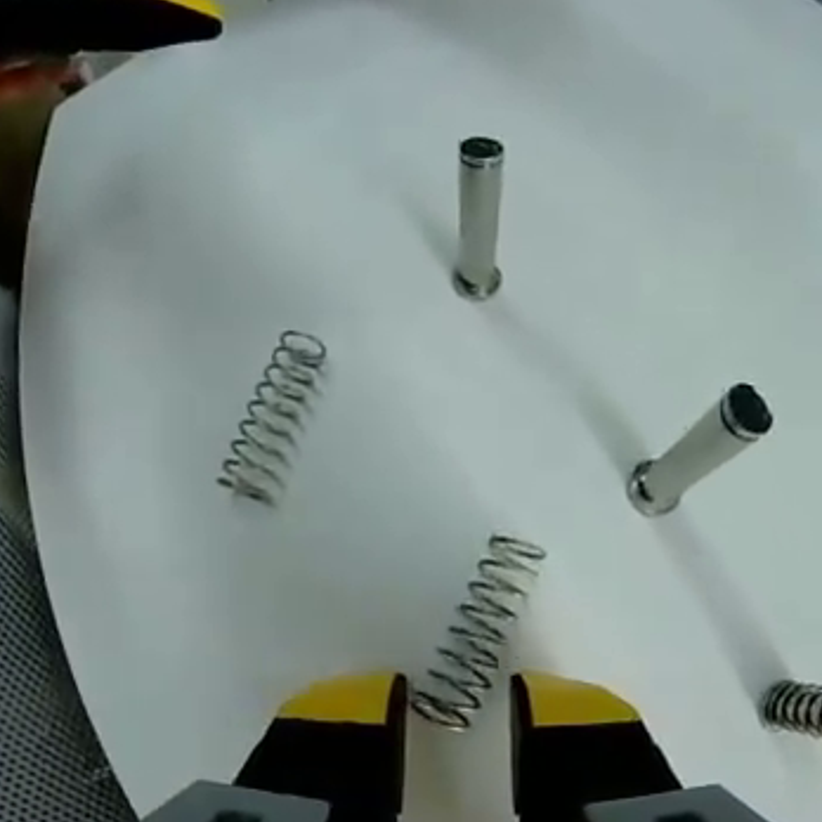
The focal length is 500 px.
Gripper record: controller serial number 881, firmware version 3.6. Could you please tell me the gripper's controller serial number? The gripper's controller serial number is 881.
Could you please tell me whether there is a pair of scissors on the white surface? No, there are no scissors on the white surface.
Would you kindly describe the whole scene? A gripper with yellow and black fingertips is held over a white surface with a curved edge. Several metal coils and a couple of pale cylinders with shiny ends rest on the surface. A grey mesh-like material can be seen at the lower left.
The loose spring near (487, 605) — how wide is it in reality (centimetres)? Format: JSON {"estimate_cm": 1.6}
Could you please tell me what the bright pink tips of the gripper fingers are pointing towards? The tips are yellow and black, not pink.
